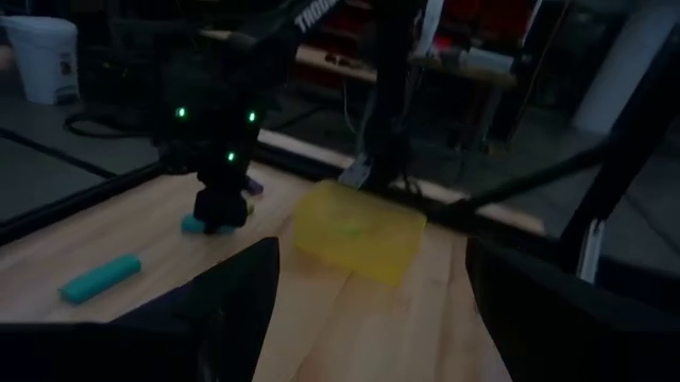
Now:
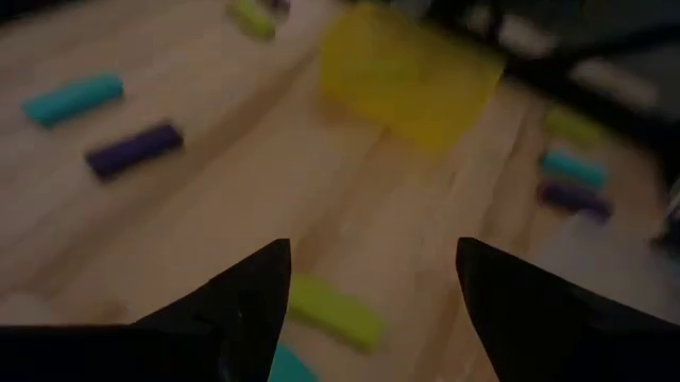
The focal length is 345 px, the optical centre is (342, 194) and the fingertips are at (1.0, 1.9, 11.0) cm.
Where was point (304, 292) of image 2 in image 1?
out of view
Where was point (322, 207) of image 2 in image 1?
[308, 346]
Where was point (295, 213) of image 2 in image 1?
[287, 355]
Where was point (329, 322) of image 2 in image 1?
out of view
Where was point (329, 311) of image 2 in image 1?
out of view
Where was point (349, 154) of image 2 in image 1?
[325, 297]
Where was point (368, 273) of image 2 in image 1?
out of view
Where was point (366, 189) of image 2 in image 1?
[341, 325]
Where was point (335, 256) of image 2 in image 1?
out of view
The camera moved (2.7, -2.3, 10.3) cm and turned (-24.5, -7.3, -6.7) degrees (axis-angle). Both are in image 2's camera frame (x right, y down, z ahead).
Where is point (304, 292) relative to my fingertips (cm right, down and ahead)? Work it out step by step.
In image 1: out of view, so can't triangulate
Depth by eye ≈ 25.4 cm
Right of the camera = (x - centre x) × depth / focal length = (304 - 342) × 25.4 / 345 = -2.8 cm
Down from the camera = (y - centre y) × depth / focal length = (292 - 194) × 25.4 / 345 = 7.2 cm
From the fingertips = (right, down, depth) - fingertips = (-2.8, 7.2, 25.4) - (1.0, 1.9, 11.0) = (-3.8, 5.3, 14.4) cm
Between the fingers? no
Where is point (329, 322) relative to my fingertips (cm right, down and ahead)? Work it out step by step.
In image 1: out of view, so can't triangulate
Depth by eye ≈ 24.7 cm
Right of the camera = (x - centre x) × depth / focal length = (329 - 342) × 24.7 / 345 = -0.9 cm
Down from the camera = (y - centre y) × depth / focal length = (322 - 194) × 24.7 / 345 = 9.2 cm
From the fingertips = (right, down, depth) - fingertips = (-0.9, 9.2, 24.7) - (1.0, 1.9, 11.0) = (-1.9, 7.3, 13.7) cm
Between the fingers? no
